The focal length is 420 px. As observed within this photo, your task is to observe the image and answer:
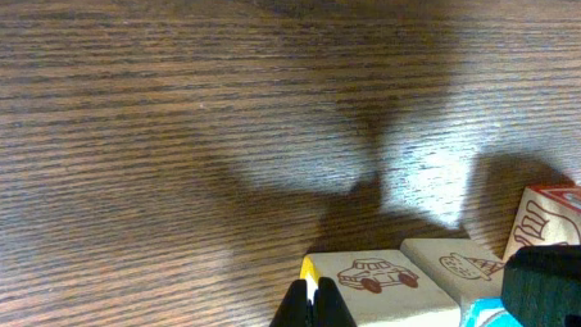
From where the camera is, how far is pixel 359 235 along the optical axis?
0.119 m

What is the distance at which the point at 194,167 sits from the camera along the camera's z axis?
96 millimetres

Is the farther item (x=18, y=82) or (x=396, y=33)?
(x=396, y=33)

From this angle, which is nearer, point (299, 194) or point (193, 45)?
point (193, 45)

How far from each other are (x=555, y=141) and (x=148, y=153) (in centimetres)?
12.8

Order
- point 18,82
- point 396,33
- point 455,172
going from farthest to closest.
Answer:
point 455,172 → point 396,33 → point 18,82

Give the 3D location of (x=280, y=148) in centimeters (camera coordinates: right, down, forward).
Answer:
(-0.2, -0.4, 10.2)

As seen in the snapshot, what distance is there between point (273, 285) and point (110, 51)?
0.232 feet

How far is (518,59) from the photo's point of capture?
0.118 m

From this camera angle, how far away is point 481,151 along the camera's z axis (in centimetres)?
12.5

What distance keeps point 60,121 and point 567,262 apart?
112 millimetres

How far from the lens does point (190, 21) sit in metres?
0.086

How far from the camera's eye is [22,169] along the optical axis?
0.085 meters

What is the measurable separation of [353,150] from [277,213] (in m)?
0.026

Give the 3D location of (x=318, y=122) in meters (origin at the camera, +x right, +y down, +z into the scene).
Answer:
(0.007, -0.010, 0.103)

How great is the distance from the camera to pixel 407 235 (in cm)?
12.6

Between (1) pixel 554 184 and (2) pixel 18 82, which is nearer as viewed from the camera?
(2) pixel 18 82

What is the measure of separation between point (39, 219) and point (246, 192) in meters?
0.044

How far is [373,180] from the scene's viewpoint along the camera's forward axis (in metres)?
0.115

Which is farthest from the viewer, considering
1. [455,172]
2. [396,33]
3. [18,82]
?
[455,172]

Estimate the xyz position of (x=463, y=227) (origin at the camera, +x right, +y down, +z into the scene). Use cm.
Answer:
(5.7, 2.1, 13.3)

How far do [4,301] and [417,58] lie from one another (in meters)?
0.111

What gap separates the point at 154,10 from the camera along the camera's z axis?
3.28 inches
